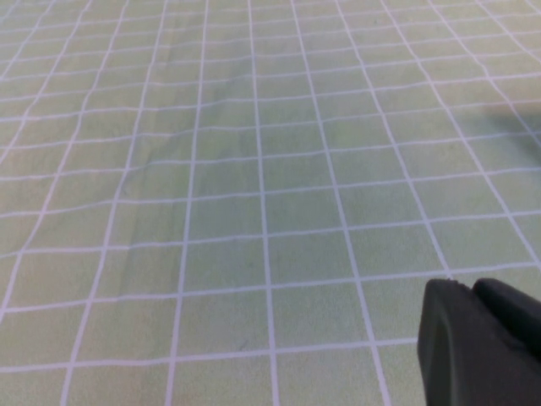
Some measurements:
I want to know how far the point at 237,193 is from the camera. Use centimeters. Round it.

about 38 cm

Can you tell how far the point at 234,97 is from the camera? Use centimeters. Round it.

about 48 cm

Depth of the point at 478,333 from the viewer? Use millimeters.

about 87 mm

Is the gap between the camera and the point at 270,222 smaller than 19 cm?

no

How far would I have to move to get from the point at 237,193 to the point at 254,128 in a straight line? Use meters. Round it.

about 0.09 m

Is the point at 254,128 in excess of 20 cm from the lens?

yes

